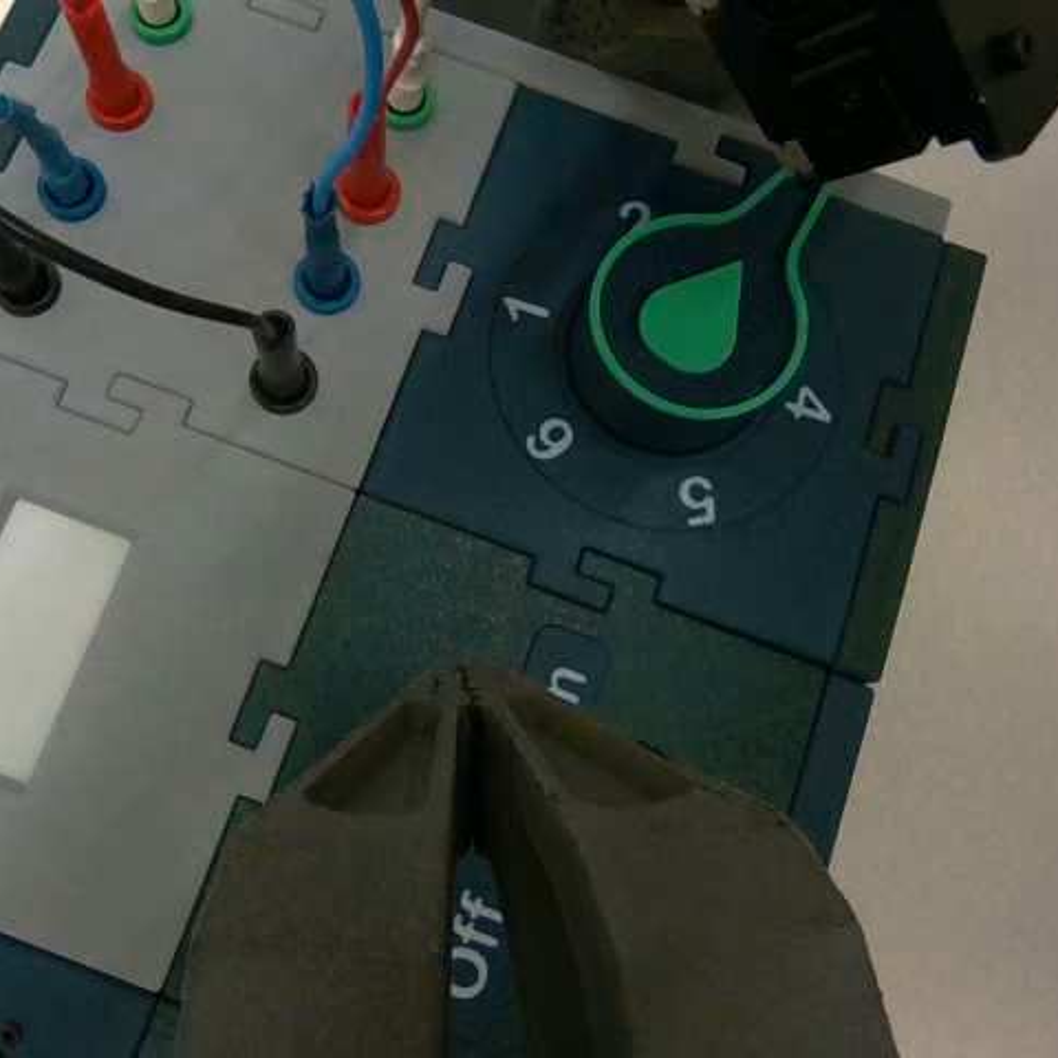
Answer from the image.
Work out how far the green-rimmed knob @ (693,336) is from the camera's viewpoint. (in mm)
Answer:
177 millimeters
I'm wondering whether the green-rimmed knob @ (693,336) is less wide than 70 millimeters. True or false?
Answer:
true
